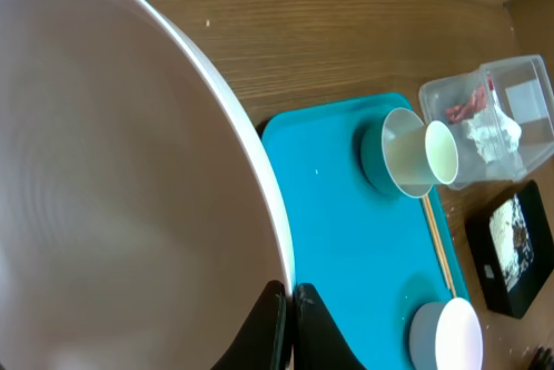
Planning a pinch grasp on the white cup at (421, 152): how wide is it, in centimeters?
9.1 centimeters

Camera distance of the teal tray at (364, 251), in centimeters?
I'd say 45.3 centimeters.

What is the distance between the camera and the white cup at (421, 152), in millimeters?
417 millimeters from the camera.

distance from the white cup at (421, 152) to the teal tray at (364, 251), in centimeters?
They're about 14.0 centimeters apart.

